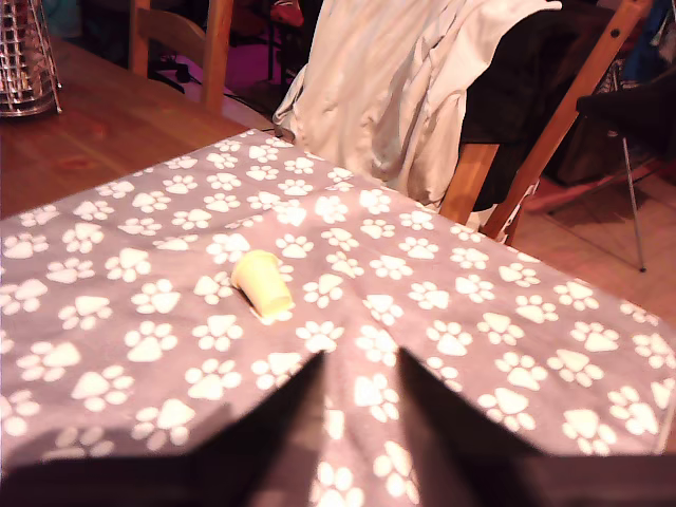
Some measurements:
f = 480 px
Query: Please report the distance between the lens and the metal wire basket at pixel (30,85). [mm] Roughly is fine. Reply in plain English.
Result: From the viewpoint of this photo, the metal wire basket at pixel (30,85) is 531 millimeters away.
